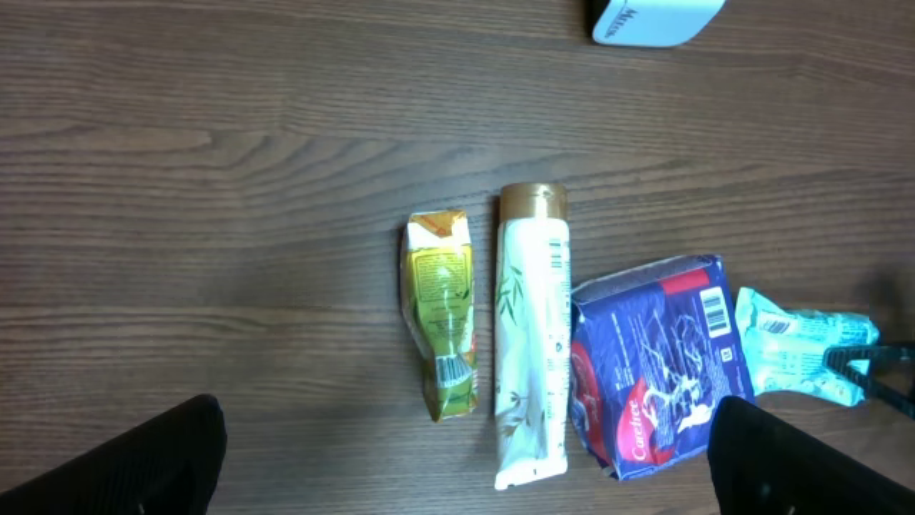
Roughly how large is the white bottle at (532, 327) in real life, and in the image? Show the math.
True size ≈ 19.5 cm
Edge pixels: (532, 183), (532, 479)
Size in pixels = 479 − 183 = 296 px
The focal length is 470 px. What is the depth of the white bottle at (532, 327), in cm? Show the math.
Depth = focal length × true size / size in pixels = 470 × 19.5 / 296 = 31.0 cm
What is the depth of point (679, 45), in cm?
39.0
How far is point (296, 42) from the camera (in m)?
0.338
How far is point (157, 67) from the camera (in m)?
0.322
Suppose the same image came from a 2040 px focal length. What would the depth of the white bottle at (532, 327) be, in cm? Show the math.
Depth = focal length × true size / size in pixels = 2040 × 19.5 / 296 = 134.4 cm
